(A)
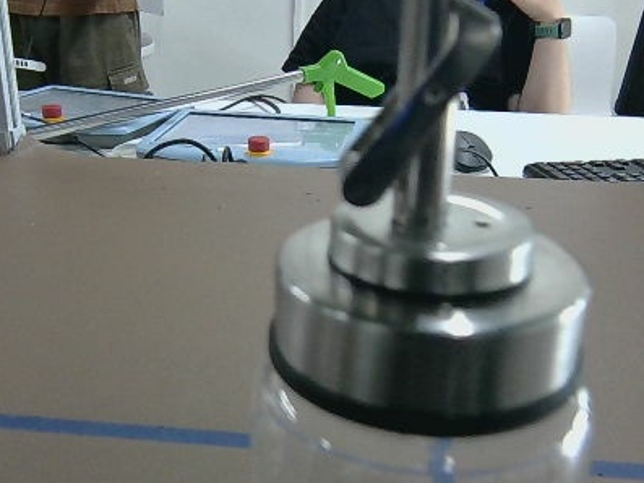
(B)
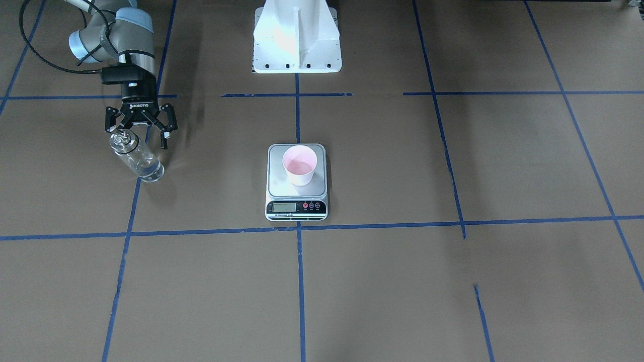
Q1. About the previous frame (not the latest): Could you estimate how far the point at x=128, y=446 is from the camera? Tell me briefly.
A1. Maybe 32.8 cm.

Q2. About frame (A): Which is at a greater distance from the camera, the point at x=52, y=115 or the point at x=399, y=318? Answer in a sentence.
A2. The point at x=52, y=115 sits farther back.

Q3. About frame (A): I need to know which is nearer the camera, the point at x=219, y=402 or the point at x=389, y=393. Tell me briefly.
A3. The point at x=389, y=393.

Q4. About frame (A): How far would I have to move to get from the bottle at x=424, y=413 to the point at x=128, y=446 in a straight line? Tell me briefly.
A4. 23.1 cm

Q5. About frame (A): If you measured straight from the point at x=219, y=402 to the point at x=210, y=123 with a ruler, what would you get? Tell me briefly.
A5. About 80.5 cm.

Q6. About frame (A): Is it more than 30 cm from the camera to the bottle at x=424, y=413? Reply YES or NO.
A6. NO

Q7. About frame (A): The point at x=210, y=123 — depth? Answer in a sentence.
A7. It's 111.6 cm away.

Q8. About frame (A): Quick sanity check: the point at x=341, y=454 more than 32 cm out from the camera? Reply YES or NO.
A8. NO

